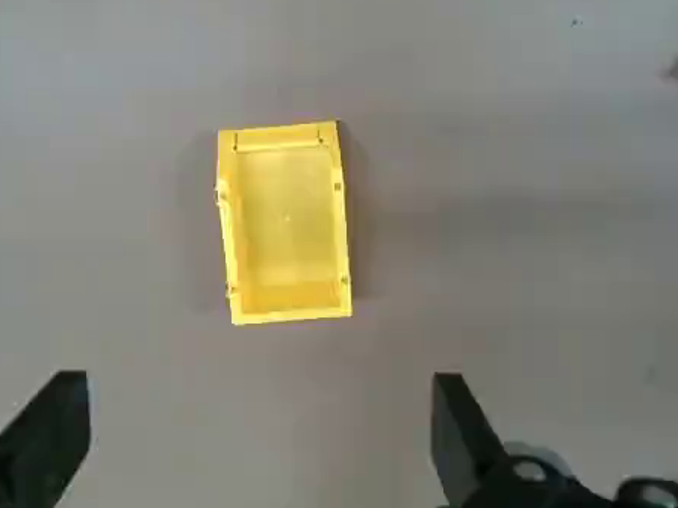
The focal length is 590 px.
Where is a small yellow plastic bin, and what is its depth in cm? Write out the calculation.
Position in the image: (280, 173)
Edges: (275, 127), (291, 320)
Size in the image = sqrt((291 - 275)^2 + (320 - 127)^2) = 194 px
Real size: about 18.9 cm
Depth = focal length * real size / size in the image = 590 * 18.9 / 194 = 57.5 cm
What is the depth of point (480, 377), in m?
0.643
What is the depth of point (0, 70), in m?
0.581
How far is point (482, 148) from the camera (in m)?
0.597
